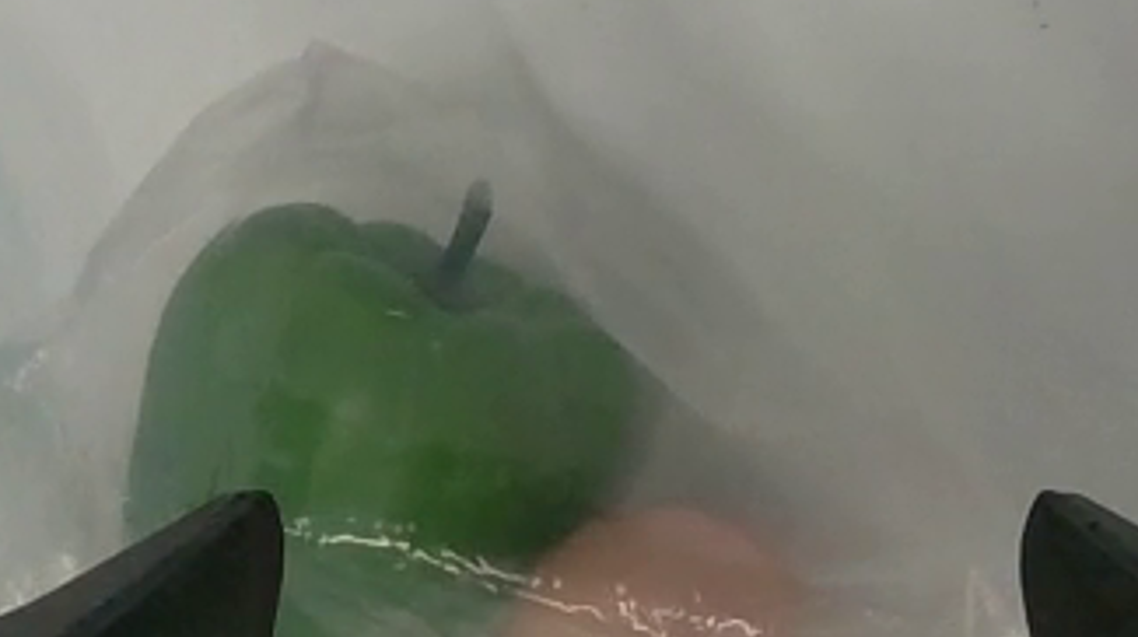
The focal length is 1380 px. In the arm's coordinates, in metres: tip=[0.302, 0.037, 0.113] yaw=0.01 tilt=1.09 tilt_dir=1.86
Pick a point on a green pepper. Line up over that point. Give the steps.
Green pepper: at (432, 414)
Going straight down, the gripper lands at: (931, 535)
Gap right in the picture ≈ -0.062 m
Gap up in the picture ≈ 0.020 m
Picture right, in the arm's axes = (cos(yaw), sin(yaw)) = (cos(0.01), sin(0.01)) = (1.000, 0.010)
Picture up, in the arm's axes = (-sin(yaw), cos(yaw)) = (-0.010, 1.000)
Move = gap right × picture right + gap up × picture up = -0.062 × (1.000, 0.010) + 0.020 × (-0.010, 1.000) = (-0.062, 0.019) m
New position = tip + move = (0.302, 0.037) + (-0.062, 0.019) = (0.240, 0.056) m
Length of the move = √((-0.062)² + 0.019²) = 0.065 m
Already lined up (within 0.02 m)? 0.065 ≥ 0.02, so no
